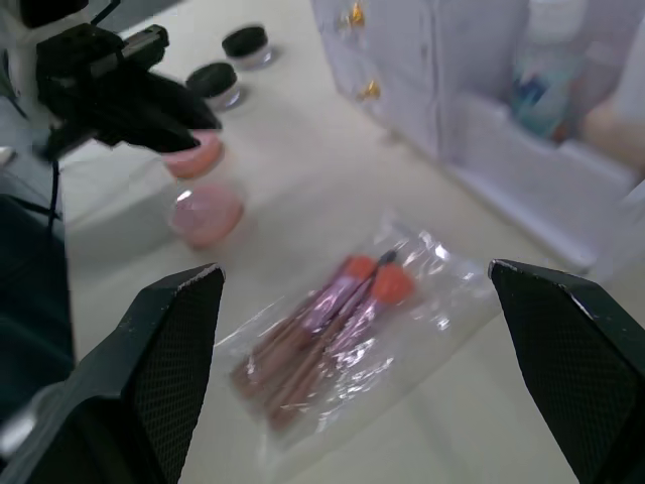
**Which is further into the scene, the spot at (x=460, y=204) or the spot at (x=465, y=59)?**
the spot at (x=460, y=204)

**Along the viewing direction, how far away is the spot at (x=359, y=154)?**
29.8 cm

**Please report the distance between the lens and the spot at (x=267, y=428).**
19.1 cm

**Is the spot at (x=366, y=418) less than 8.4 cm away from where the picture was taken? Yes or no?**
no

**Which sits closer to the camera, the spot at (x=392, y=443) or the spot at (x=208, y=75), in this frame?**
the spot at (x=392, y=443)

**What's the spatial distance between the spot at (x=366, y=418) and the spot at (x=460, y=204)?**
13.7 cm

